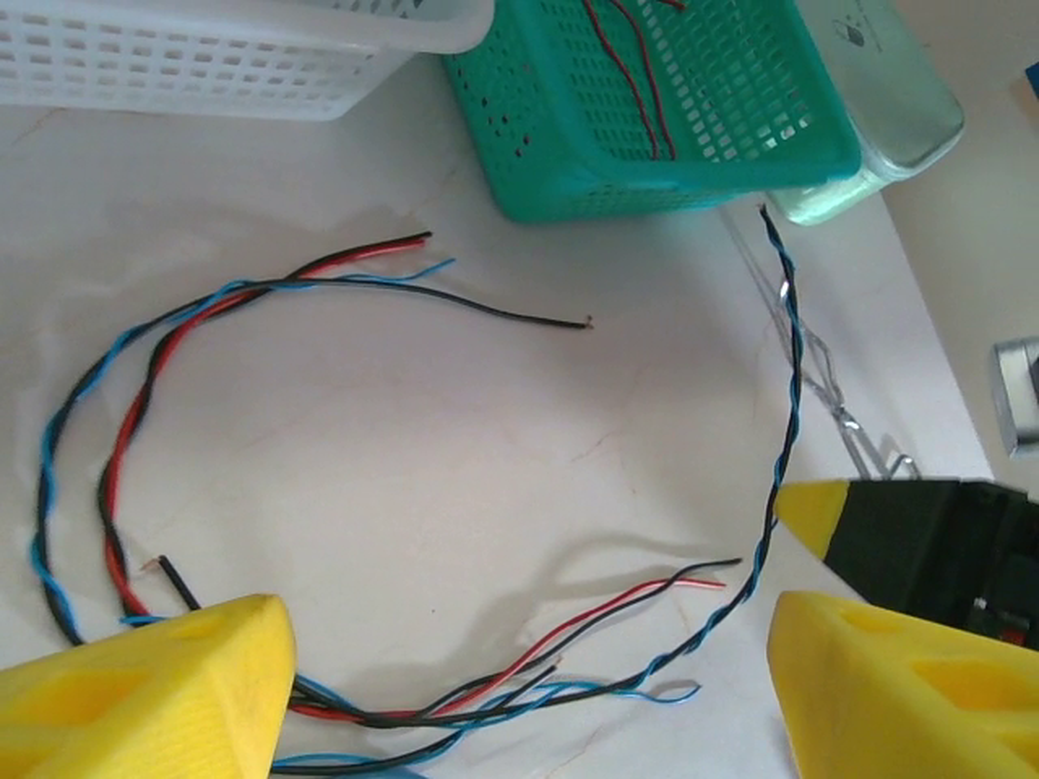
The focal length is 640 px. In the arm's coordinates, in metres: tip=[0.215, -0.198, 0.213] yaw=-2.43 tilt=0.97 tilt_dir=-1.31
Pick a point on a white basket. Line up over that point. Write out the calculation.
White basket: at (229, 57)
Spot straight below the gripper: (263, 645)
Offset right in the image ≈ -0.056 m
Offset up in the image ≈ 0.205 m
Image right, in the arm's axes = (cos(yaw), sin(yaw)) = (cos(-2.43), sin(-2.43)) = (-0.757, -0.653)
Image up, in the arm's axes = (-sin(yaw), cos(yaw)) = (0.653, -0.757)
Move = offset right · image right + offset up · image up = -0.056 · (-0.757, -0.653) + 0.205 · (0.653, -0.757) = (0.176, -0.119) m
New position = tip + move = (0.215, -0.198) + (0.176, -0.119) = (0.391, -0.317) m
Length of the move = √(0.176² + (-0.119)²) = 0.212 m
Lined up already (within 0.02 m)? 0.212 ≥ 0.02, so no
